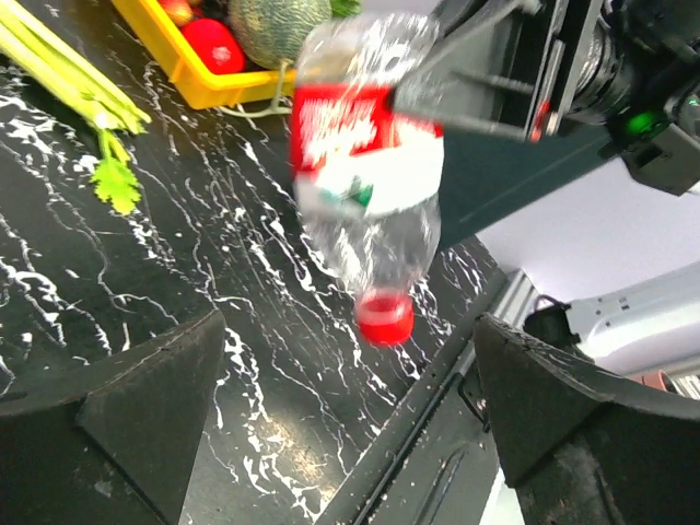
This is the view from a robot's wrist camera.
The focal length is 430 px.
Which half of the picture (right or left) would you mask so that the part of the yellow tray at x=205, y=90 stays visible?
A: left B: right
B
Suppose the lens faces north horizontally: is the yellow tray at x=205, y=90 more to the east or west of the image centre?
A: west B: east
A
